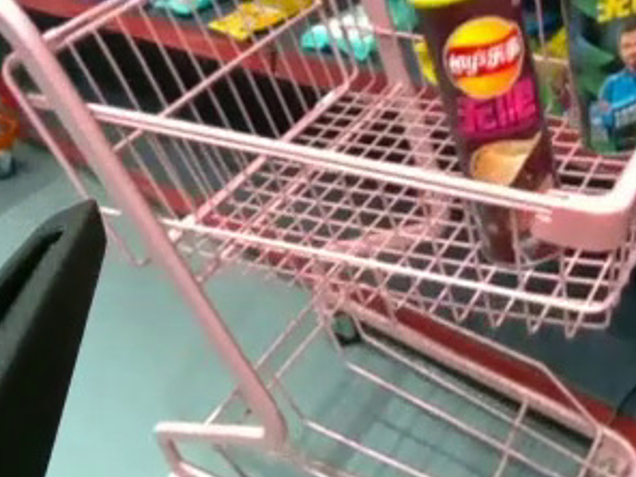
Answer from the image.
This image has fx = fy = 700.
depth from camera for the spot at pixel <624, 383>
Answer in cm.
approximately 100.8 cm
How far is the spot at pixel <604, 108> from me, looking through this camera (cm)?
approximately 55.3 cm
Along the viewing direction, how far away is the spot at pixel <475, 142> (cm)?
approximately 45.3 cm
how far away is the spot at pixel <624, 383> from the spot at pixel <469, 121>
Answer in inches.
approximately 28.4 in
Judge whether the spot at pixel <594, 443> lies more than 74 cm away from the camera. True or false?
true
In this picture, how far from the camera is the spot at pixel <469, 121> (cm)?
approximately 44.6 cm
